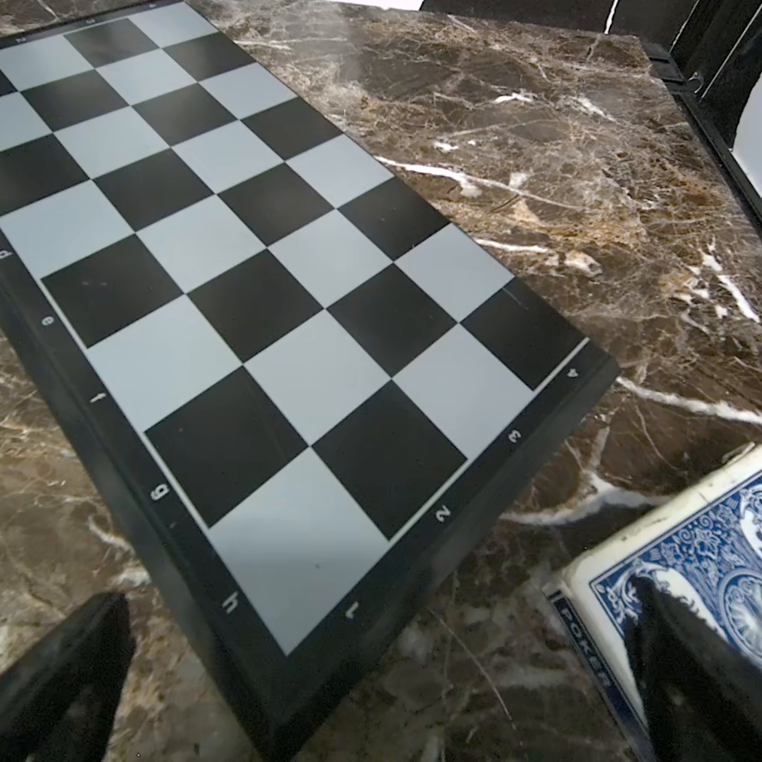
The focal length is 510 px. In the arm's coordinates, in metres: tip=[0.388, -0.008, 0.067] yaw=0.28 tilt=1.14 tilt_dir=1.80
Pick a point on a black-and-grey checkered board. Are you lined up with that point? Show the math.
Black-and-grey checkered board: pixel (208, 266)
Where the gripper would land if lowered straight down: (365, 639)
Error right in the picture: about -0.055 m
Error up in the picture: about 0.101 m
Picture right, in the arm's axes = (cos(yaw), sin(yaw)) = (cos(0.28), sin(0.28)) = (0.961, 0.276)
Picture up, in the arm's axes = (-sin(yaw), cos(yaw)) = (-0.276, 0.961)
Move = error right * picture right + error up * picture up = -0.055 * (0.961, 0.276) + 0.101 * (-0.276, 0.961) = (-0.081, 0.082) m
Goal = tip + move = (0.388, -0.008) + (-0.081, 0.082) = (0.307, 0.074) m
Length of the move = sqrt((-0.081)^2 + 0.082^2) = 0.115 m
Lined up (within 0.02 m)? 0.115 >= 0.02, so no
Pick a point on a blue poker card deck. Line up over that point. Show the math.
Blue poker card deck: pixel (756, 586)
Where the gripper would land if lowered straight down: (365, 639)
Error right in the picture: about 0.114 m
Error up in the picture: about 0.016 m
Picture right, in the arm's axes = (cos(yaw), sin(yaw)) = (cos(0.28), sin(0.28)) = (0.961, 0.276)
Picture up, in the arm's axes = (-sin(yaw), cos(yaw)) = (-0.276, 0.961)
Move = error right * picture right + error up * picture up = 0.114 * (0.961, 0.276) + 0.016 * (-0.276, 0.961) = (0.105, 0.047) m
Goal = tip + move = (0.388, -0.008) + (0.105, 0.047) = (0.493, 0.039) m
Length of the move = sqrt(0.105^2 + 0.047^2) = 0.115 m
Already lined up (within 0.02 m)? 0.115 >= 0.02, so no
